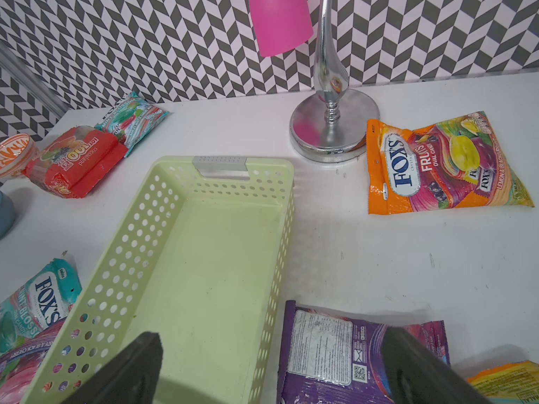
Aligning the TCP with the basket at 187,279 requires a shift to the left.
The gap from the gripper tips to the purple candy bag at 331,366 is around 17.6 centimeters.
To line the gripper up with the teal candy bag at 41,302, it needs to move 32.9 centimeters left.
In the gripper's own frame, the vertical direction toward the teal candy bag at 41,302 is down.
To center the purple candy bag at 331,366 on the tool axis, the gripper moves 6.6 centimeters right and 14.5 centimeters down.
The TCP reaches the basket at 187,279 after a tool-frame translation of 10.3 centimeters left, 14.4 centimeters down and 18.3 centimeters forward.
